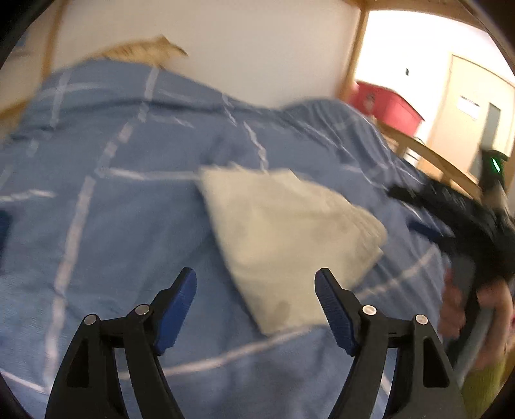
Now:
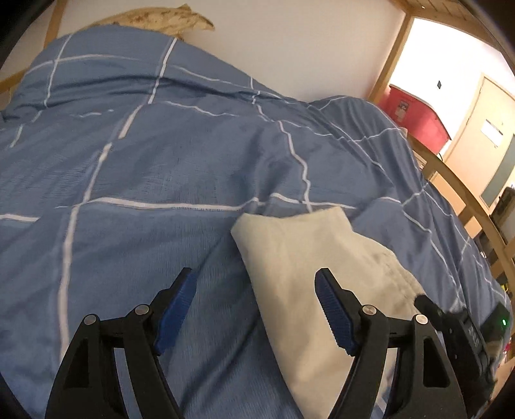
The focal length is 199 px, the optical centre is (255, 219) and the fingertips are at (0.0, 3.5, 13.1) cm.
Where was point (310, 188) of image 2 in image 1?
[269, 165]
